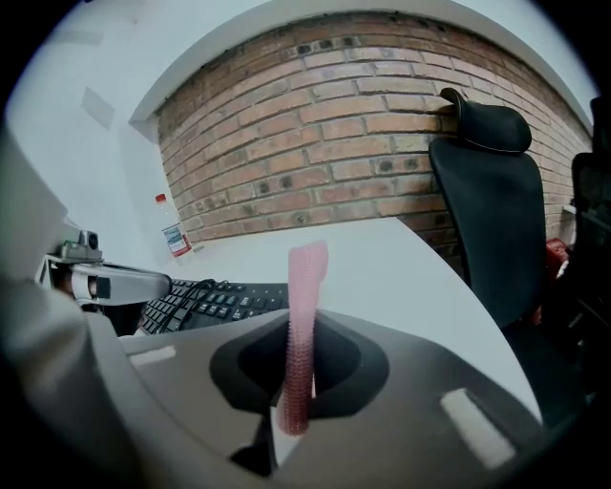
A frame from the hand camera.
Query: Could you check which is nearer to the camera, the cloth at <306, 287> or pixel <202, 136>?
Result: the cloth at <306, 287>
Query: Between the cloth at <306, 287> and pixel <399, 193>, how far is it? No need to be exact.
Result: approximately 42 centimeters
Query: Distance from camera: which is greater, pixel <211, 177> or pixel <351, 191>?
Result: pixel <211, 177>
